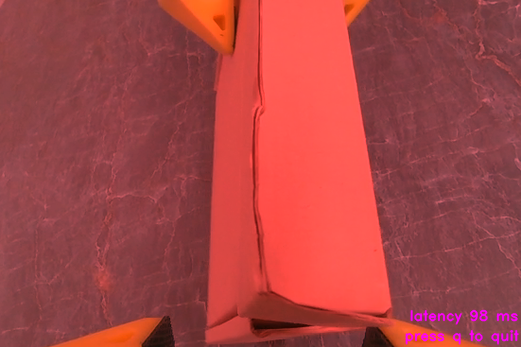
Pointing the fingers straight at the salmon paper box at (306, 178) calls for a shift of 0.9 cm right and 3.7 cm up.
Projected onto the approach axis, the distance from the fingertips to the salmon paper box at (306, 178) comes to 1.5 cm.
